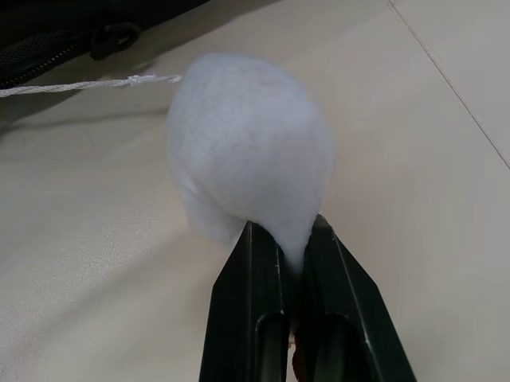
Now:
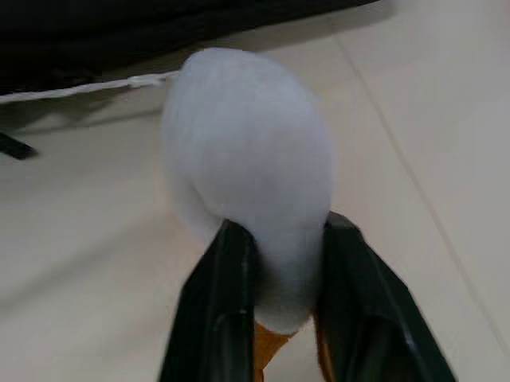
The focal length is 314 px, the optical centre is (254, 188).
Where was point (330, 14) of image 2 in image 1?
out of view
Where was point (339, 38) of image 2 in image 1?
out of view
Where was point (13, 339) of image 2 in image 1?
[91, 242]
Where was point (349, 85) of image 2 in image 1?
[381, 14]
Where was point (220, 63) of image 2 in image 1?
moved
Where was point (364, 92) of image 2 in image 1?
[398, 19]
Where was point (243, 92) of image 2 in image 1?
moved
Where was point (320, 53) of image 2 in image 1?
out of view
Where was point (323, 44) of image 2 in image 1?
out of view
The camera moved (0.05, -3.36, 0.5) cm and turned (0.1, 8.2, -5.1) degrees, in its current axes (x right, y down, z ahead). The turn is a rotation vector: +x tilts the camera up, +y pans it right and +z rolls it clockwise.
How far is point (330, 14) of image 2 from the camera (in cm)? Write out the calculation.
Same point in image 1: out of view, so can't triangulate
Estimated depth ≈ 18.7 cm
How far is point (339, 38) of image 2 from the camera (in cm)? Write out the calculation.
Same point in image 1: out of view, so can't triangulate
Estimated depth ≈ 18.5 cm
